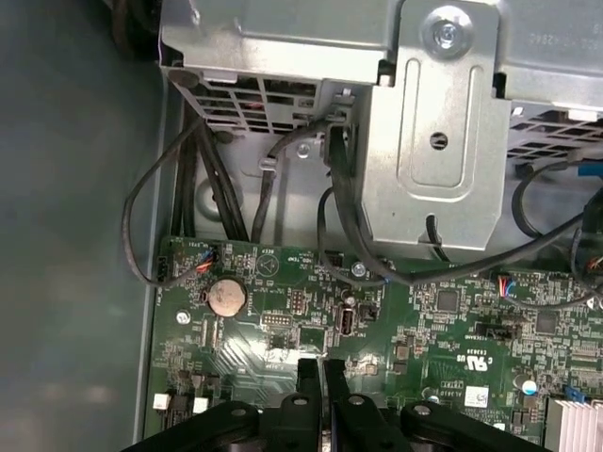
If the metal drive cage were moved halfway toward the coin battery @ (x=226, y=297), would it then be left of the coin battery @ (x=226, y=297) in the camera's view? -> No.
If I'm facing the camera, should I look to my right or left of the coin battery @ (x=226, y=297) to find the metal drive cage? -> Left.
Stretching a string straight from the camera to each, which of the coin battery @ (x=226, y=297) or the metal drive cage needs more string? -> The coin battery.
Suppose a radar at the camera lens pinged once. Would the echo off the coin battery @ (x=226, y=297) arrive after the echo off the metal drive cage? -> Yes.
